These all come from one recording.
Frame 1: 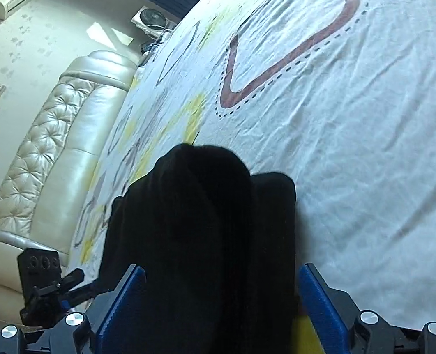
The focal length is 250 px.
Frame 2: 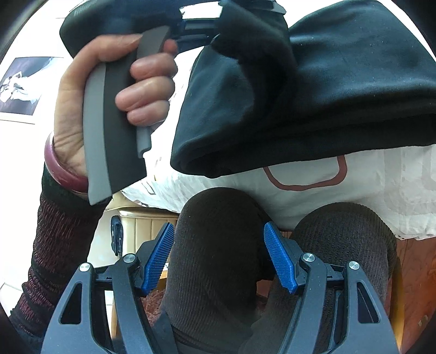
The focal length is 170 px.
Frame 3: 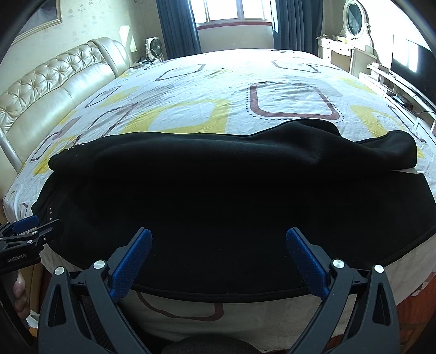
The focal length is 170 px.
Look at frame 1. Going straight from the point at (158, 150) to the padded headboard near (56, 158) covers 122.8 cm.
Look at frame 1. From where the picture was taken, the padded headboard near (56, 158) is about 126.0 cm away.
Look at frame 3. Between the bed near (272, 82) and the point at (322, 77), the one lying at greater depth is the point at (322, 77).
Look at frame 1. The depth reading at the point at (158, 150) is 37.5 cm.
